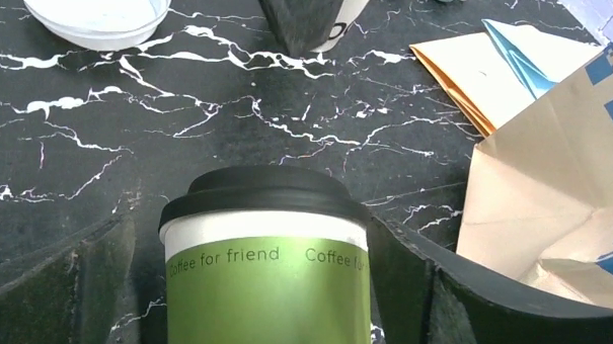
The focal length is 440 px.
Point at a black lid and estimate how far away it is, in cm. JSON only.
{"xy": [252, 188], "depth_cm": 14.8}
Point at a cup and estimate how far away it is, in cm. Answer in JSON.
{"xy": [261, 232], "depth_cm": 14.3}
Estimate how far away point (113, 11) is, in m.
0.29
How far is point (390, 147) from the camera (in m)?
0.31
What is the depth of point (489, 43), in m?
0.43
